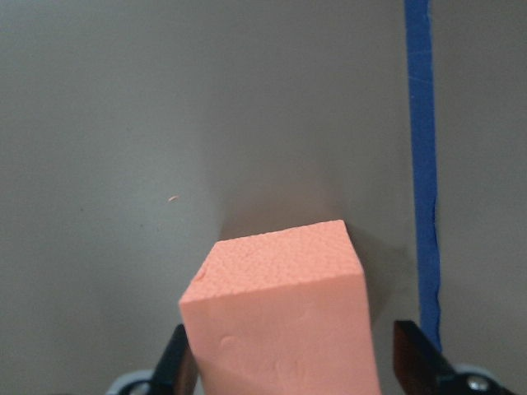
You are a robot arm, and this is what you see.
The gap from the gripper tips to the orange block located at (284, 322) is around 4.7 cm.
